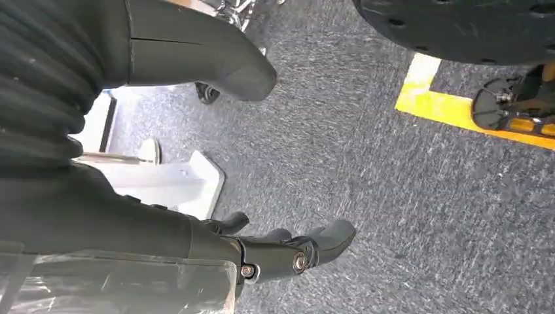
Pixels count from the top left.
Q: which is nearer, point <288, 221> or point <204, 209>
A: point <288, 221>
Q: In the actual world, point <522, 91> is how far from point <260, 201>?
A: 77.7 cm
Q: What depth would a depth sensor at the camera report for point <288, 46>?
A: 98.3 cm
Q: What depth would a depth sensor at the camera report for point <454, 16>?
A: 12.3 cm
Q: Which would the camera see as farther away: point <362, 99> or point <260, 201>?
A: point <260, 201>
